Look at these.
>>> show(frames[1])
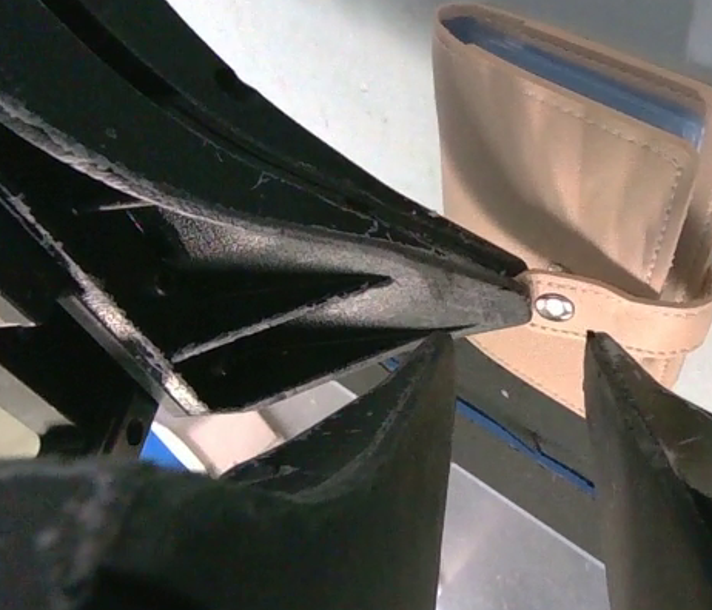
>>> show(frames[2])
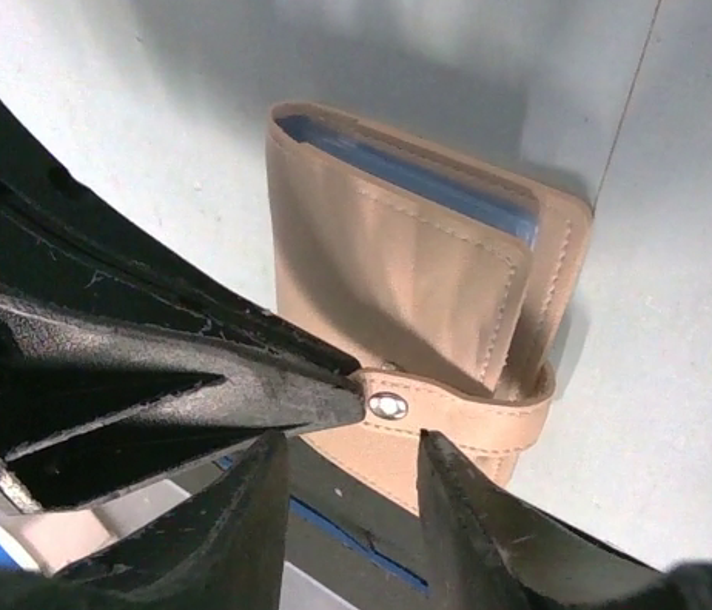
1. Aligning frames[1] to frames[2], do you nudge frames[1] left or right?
Left
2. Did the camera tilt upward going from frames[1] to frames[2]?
Yes
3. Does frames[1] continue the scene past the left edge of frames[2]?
Yes
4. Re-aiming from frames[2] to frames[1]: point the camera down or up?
Down
